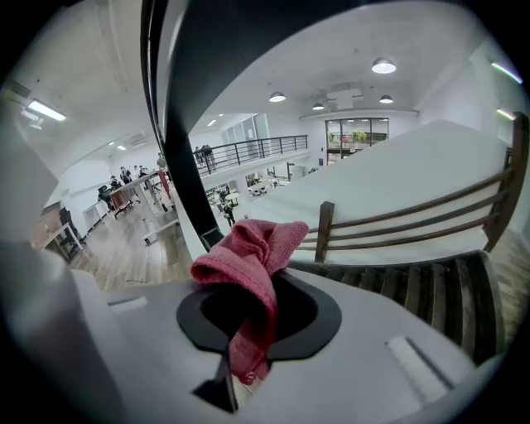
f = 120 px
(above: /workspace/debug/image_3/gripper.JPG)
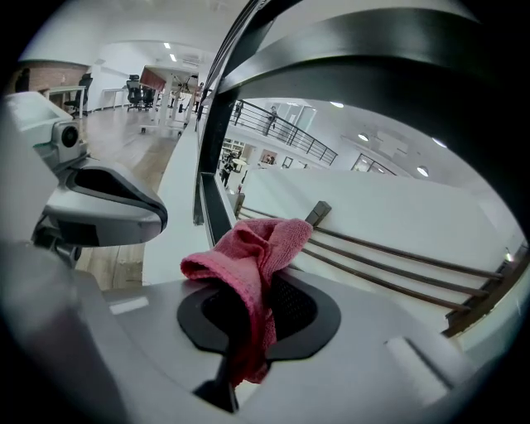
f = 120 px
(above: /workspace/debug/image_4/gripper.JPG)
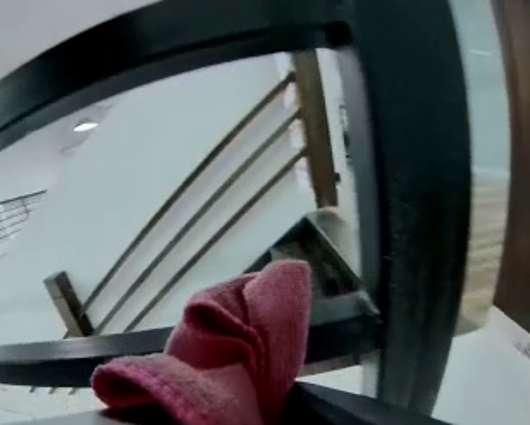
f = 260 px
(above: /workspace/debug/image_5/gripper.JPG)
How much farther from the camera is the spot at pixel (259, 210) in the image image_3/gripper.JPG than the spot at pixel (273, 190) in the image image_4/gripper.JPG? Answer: 0.56 m
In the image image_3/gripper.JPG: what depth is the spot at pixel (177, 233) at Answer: 1.26 m
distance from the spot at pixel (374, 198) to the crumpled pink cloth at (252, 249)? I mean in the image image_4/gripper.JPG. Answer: 1.42 m
